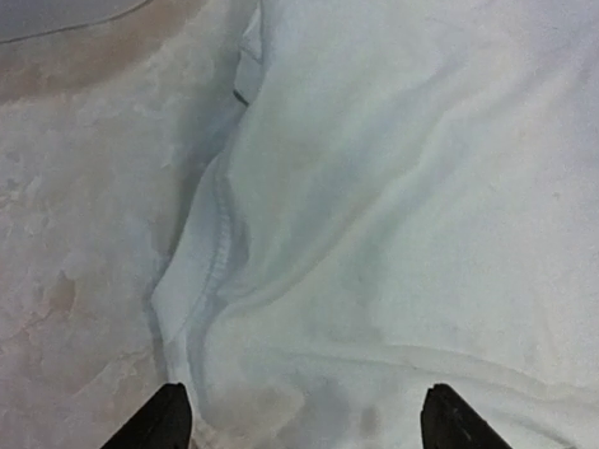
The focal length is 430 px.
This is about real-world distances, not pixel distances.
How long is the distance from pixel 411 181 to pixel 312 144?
0.05 meters

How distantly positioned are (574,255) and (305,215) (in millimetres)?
148

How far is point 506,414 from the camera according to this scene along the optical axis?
0.18 metres

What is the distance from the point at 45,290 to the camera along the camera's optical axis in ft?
0.65

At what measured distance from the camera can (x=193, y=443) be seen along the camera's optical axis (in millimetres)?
180

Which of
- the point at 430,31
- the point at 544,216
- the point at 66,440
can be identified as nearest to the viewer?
the point at 66,440

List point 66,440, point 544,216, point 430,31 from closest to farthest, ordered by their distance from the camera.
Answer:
point 66,440
point 544,216
point 430,31

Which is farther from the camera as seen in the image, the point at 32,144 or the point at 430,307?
the point at 32,144

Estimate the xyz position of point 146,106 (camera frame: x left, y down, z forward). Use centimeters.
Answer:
(8.5, -6.4, 22.3)

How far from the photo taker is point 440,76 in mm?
230

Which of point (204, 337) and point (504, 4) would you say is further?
point (504, 4)

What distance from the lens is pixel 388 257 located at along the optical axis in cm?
19.9

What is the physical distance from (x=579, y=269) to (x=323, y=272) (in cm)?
14.1

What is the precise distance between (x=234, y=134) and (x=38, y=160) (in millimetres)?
117

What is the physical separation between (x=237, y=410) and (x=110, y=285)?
0.280 feet

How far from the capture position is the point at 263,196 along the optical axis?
20.7 centimetres

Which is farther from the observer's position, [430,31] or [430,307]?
[430,31]

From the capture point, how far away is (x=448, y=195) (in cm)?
20.9

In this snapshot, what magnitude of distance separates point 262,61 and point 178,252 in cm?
11.0

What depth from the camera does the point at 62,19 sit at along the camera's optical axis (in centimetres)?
21.9

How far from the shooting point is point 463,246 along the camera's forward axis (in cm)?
20.3

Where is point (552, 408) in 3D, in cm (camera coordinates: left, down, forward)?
(-12.4, 9.5, 17.8)

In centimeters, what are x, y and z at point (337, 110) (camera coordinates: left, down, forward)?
(-2.0, -5.9, 21.8)
